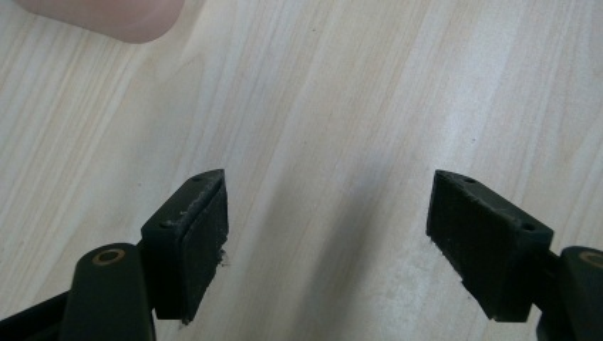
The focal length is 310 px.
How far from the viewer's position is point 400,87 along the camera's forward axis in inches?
5.41

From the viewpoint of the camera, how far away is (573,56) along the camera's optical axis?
136 mm

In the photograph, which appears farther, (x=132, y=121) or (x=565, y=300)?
(x=132, y=121)

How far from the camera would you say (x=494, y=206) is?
2.89 inches

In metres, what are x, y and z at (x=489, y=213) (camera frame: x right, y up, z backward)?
(0.044, -0.010, -0.072)

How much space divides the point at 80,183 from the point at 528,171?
0.199 m

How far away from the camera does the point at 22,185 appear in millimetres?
140

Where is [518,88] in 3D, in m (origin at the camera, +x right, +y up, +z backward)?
(0.096, 0.036, -0.136)

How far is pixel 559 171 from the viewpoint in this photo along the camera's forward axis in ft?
0.437

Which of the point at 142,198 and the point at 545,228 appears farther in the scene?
the point at 142,198

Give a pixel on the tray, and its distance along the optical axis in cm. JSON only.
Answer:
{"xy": [107, 14], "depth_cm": 12.4}

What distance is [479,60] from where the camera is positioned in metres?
0.137

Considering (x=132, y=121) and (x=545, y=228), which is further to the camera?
(x=132, y=121)

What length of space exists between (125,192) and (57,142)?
1.57 inches

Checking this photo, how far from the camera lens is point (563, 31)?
5.39 inches

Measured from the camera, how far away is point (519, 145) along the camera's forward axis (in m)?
0.134

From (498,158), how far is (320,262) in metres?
0.090

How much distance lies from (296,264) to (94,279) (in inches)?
3.41
